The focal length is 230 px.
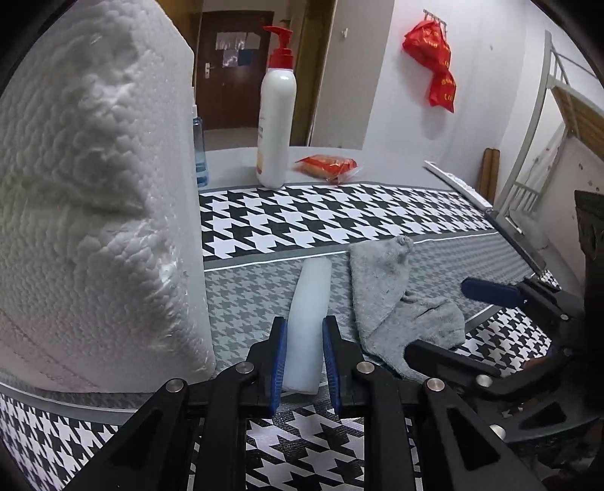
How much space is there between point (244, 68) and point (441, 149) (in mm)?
2941

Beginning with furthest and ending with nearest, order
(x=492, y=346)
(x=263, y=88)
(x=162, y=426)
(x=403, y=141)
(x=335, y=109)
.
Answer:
1. (x=335, y=109)
2. (x=403, y=141)
3. (x=263, y=88)
4. (x=492, y=346)
5. (x=162, y=426)

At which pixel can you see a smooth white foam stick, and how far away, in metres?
(307, 321), 0.125 metres

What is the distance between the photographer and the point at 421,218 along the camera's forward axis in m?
0.28

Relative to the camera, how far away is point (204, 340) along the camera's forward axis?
3.75 inches

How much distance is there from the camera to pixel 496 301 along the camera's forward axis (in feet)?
0.45

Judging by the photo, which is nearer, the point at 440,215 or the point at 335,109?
the point at 440,215

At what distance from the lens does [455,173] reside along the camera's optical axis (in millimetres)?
1558

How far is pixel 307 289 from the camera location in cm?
15.0

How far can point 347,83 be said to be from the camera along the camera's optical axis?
46.58 inches

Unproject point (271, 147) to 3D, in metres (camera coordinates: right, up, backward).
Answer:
(-0.036, 0.127, -0.232)

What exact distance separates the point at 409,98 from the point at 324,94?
76.2cm

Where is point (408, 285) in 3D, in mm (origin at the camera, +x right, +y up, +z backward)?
(91, -20, -189)

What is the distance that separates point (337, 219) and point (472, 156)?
6.812 ft

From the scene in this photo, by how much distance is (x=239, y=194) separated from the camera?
0.26 metres

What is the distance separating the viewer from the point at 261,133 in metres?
0.23

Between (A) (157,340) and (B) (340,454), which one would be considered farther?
(B) (340,454)

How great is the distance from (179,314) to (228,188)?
23.1cm
